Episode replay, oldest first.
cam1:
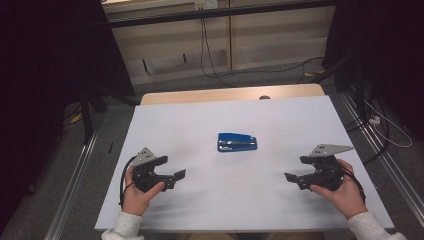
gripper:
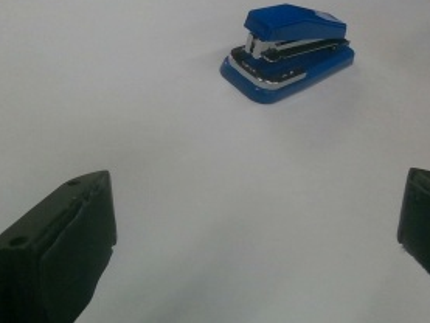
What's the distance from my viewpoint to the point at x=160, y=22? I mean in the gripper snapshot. About 317 millimeters.
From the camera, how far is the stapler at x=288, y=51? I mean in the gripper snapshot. About 265 millimeters.
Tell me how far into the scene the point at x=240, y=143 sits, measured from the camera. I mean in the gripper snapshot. About 226 millimeters.
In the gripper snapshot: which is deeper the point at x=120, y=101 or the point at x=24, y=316 The point at x=120, y=101.
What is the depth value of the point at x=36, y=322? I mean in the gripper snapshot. About 64 millimeters.
